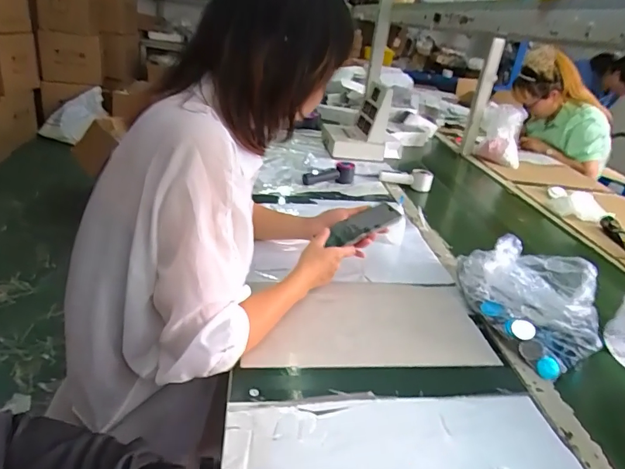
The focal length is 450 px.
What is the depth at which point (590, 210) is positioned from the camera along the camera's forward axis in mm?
1287

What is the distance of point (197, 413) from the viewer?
68.6cm

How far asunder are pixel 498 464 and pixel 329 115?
5.800 feet

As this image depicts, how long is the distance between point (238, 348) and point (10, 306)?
1.680 meters

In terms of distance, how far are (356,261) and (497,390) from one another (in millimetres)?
338

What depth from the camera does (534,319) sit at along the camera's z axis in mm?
694

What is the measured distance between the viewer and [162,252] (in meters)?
0.544

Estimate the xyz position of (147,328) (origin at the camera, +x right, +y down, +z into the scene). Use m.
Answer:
(-0.217, 0.123, 0.591)

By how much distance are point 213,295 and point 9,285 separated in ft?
5.677

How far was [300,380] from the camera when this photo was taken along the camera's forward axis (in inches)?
23.25

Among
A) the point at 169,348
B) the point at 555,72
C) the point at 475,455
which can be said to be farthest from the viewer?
the point at 555,72

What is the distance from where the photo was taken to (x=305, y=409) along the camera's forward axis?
1.788ft

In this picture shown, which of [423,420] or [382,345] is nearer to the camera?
[423,420]

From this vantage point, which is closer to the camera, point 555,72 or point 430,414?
point 430,414

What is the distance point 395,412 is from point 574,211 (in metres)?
1.036

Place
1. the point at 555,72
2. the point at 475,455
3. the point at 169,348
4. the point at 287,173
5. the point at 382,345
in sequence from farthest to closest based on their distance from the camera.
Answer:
the point at 555,72 > the point at 287,173 > the point at 382,345 > the point at 169,348 > the point at 475,455

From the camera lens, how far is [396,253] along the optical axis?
3.110 ft

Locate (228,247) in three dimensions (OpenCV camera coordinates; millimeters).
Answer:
(-102, 15, 548)

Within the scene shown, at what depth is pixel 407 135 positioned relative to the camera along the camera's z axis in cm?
187.1

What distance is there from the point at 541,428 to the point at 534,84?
5.904 feet

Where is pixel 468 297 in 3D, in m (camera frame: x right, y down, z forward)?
(0.272, 0.109, 0.784)

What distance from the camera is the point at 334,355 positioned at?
63.6 centimetres

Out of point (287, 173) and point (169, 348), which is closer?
point (169, 348)
